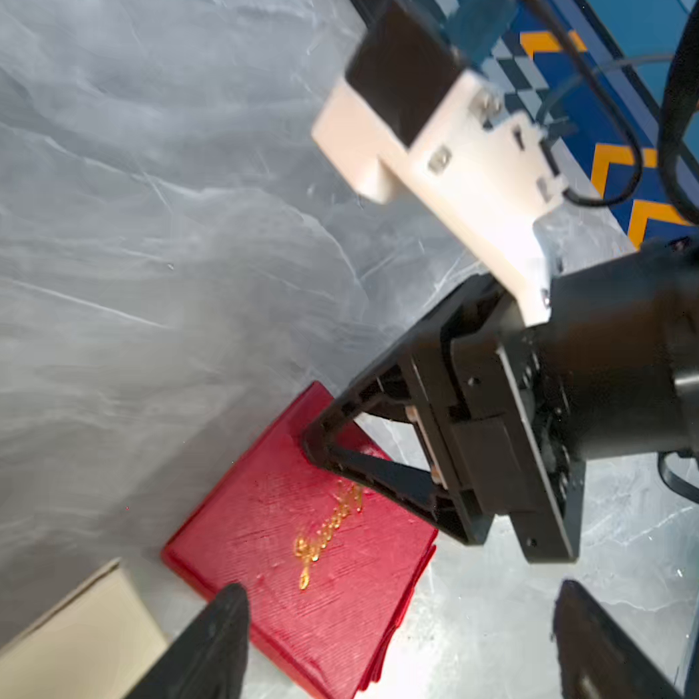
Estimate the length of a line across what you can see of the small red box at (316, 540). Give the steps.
Actual size ≈ 9.0 cm
Endpoints: (234, 465), (401, 619)
Size in the image = sqrt((401 - 234)^2 + (619 - 465)^2) = 227 px
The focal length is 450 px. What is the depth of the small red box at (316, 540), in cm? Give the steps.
Depth = focal length * actual size / size in the image = 450 * 9.0 / 227 = 17.8 cm
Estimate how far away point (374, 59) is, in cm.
12.2
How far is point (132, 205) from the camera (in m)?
0.23
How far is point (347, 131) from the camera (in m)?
0.13
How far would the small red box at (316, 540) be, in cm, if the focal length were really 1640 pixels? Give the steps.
Depth = focal length * actual size / size in the image = 1640 * 9.0 / 227 = 65.0 cm
